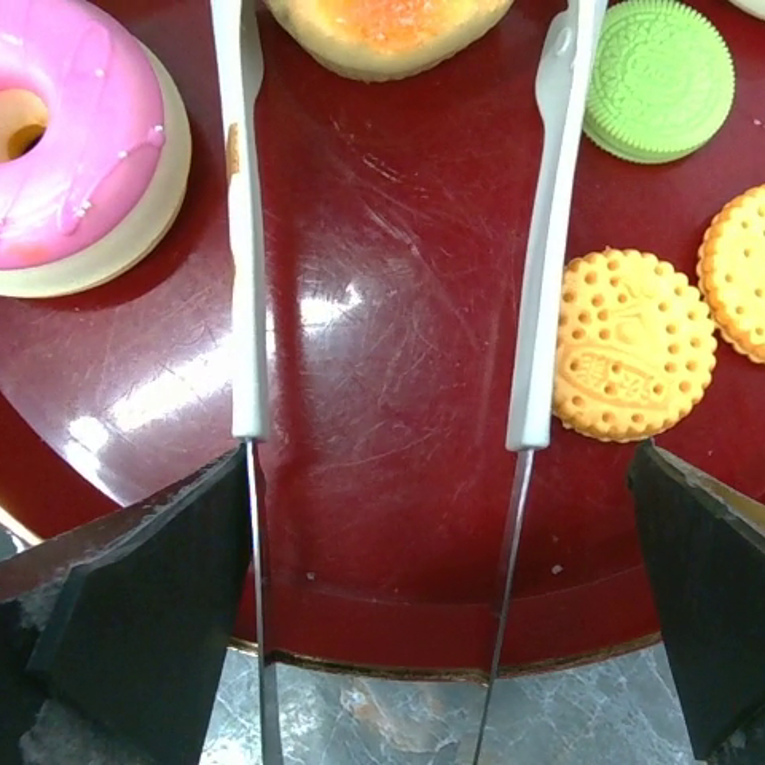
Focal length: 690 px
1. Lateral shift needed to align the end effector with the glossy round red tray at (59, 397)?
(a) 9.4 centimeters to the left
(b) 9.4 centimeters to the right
(a) 9.4 centimeters to the left
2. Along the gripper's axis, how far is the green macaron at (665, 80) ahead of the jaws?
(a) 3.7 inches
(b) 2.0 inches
(a) 3.7 inches
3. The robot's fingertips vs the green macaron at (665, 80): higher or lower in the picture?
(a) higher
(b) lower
(b) lower
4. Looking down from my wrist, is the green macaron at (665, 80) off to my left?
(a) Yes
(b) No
(b) No
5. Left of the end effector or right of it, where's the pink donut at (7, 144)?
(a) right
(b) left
(b) left
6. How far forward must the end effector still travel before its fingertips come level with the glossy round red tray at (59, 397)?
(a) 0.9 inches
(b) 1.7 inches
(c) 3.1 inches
(a) 0.9 inches
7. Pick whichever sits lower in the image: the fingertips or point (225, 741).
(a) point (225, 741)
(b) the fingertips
(a) point (225, 741)
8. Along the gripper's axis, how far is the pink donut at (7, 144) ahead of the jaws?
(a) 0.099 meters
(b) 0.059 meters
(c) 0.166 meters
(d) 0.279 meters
(b) 0.059 meters
